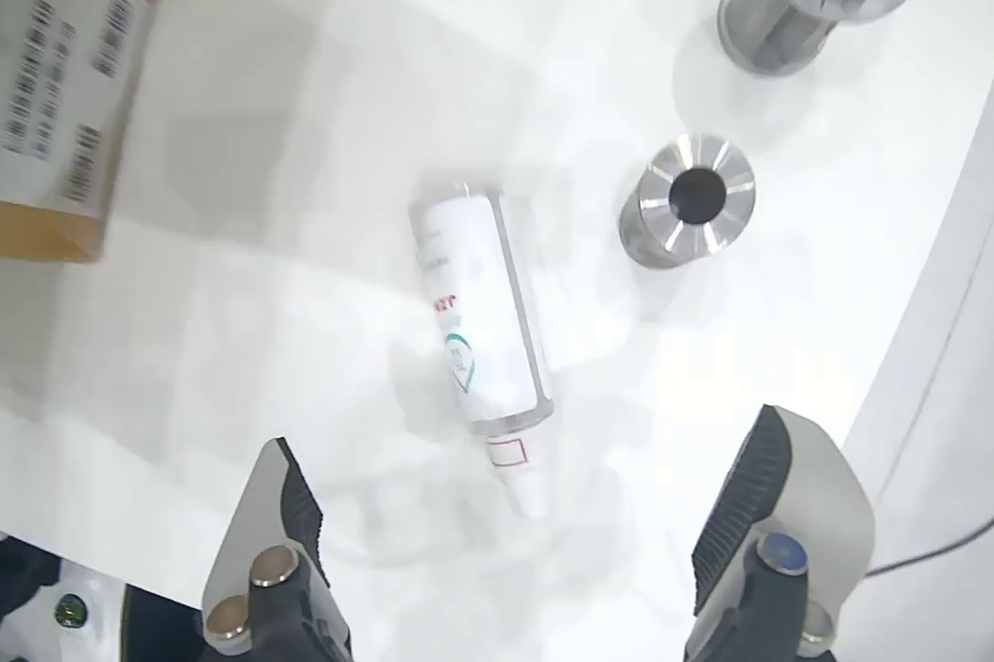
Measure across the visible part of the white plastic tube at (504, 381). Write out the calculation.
Physical size ~ 15.5 cm
Edge pixels: (452, 199), (544, 516)
Size in pixels = sqrt((544 - 452)**2 + (516 - 199)**2) = 330 px
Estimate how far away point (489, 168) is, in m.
0.21
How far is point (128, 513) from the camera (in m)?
0.25
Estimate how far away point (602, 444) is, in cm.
22.9
